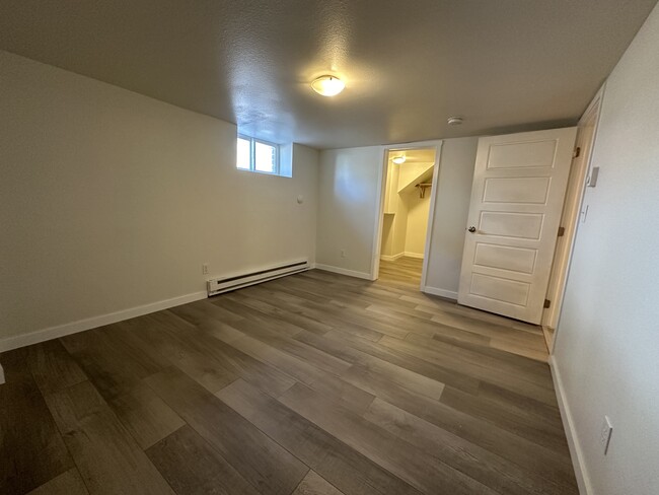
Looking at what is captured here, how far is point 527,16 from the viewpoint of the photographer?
1185 millimetres

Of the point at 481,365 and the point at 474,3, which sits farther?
the point at 481,365

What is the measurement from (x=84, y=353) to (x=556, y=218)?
435 cm

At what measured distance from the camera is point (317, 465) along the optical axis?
114 centimetres

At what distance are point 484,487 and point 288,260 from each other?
137 inches

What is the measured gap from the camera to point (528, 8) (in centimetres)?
114

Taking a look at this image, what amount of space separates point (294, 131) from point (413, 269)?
3338mm

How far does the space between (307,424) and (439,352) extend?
4.21 ft

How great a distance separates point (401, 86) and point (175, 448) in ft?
8.78

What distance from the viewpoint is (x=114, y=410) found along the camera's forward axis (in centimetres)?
139

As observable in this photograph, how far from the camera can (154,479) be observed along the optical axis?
1.06 m

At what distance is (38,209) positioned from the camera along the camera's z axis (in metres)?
1.88

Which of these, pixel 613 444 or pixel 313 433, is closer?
pixel 613 444

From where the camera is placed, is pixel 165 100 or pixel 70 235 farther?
pixel 165 100

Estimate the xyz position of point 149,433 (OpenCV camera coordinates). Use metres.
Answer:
(-0.91, 0.95, 1.26)

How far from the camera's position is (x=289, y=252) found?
4.18m

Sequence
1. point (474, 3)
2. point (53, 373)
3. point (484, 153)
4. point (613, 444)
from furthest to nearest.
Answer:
point (484, 153)
point (53, 373)
point (474, 3)
point (613, 444)

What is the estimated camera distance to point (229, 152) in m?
3.06

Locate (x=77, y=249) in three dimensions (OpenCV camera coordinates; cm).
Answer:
(-212, 1, 209)

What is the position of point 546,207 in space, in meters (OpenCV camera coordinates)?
(2.25, -0.41, 2.56)

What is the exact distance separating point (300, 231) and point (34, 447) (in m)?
3.50

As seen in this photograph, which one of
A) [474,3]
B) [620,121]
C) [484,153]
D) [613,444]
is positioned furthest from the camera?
[484,153]

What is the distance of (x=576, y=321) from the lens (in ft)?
5.13
